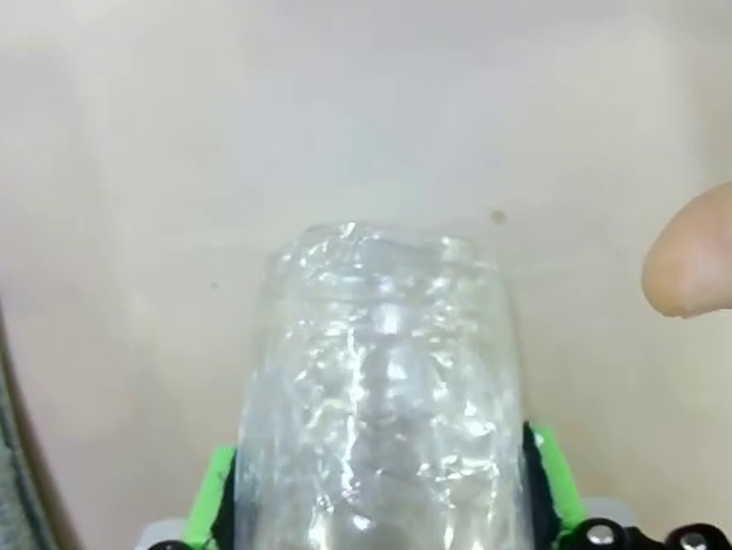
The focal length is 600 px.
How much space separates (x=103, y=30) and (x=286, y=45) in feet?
0.225

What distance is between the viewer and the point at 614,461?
0.531 ft

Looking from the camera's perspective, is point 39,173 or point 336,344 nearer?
point 336,344

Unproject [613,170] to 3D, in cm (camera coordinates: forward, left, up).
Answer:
(16.2, -7.0, 3.0)

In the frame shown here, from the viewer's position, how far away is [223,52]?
0.587ft

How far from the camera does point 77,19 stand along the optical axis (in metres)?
0.188

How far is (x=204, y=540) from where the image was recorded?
4.08 inches

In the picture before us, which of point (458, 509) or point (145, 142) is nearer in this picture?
point (458, 509)

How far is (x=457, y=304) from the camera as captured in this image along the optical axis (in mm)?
154

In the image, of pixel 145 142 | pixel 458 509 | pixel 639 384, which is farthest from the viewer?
pixel 145 142

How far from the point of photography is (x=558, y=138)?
16.4 cm

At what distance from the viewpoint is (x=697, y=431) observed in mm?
158

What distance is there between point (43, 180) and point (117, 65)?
47 millimetres

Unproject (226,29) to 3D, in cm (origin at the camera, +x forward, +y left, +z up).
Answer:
(17.9, 4.4, 7.8)

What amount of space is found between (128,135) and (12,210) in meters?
0.054

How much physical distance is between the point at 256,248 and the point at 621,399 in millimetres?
115

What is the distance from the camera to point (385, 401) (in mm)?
147

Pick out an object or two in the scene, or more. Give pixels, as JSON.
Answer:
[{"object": "clear bottle", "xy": [380, 389]}]
